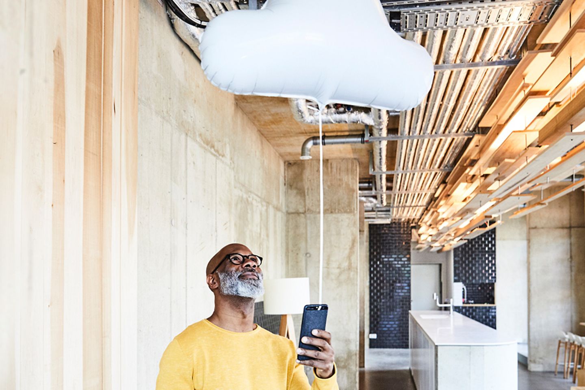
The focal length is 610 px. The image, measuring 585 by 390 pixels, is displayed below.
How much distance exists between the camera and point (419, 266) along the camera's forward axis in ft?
72.5

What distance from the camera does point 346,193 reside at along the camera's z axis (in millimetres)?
9734

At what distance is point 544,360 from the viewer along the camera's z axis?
496 inches

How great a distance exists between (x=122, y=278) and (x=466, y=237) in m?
11.5

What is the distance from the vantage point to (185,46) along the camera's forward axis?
4.54 m

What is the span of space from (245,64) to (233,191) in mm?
4195

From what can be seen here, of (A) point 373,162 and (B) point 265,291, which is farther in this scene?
(A) point 373,162

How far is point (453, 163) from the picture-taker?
852cm

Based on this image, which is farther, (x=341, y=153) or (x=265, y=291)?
(x=341, y=153)

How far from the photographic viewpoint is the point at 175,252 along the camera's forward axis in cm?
423

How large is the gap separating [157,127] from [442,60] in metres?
2.03

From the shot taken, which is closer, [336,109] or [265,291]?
[265,291]

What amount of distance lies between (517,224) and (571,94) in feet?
47.9

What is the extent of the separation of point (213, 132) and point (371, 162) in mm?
4209

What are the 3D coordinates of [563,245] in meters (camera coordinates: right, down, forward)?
(5.76, 1.09, 12.88)

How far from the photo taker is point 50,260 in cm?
200

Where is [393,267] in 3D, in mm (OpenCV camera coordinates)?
(3172, 2282, 18938)

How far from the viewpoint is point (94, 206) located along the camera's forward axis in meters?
2.26

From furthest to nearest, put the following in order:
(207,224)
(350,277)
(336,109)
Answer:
(350,277)
(336,109)
(207,224)

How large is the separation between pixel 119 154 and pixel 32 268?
677mm

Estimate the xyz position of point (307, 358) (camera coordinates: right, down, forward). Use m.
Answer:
(0.05, 0.53, 1.97)

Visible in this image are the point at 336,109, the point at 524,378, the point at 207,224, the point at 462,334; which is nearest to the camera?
the point at 207,224

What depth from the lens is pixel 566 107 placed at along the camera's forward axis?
3715mm
